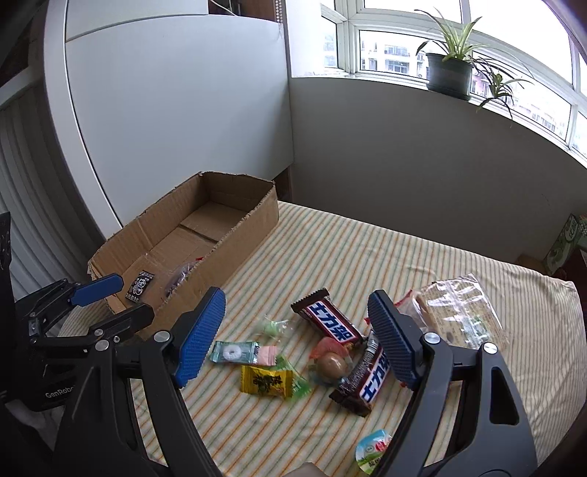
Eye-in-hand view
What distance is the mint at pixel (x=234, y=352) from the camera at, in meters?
0.187 meters from the camera.
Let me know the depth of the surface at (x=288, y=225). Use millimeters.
Somewhere near 335 millimeters.
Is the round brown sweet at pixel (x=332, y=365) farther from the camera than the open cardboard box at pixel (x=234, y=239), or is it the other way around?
The open cardboard box.
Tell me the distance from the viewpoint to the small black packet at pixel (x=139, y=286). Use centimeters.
Its depth is about 23.8 centimeters.
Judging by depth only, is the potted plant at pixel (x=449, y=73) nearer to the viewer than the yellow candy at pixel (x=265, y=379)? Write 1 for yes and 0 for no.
0
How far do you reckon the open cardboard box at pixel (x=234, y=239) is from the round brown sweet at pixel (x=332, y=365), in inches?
I get 6.5 inches.
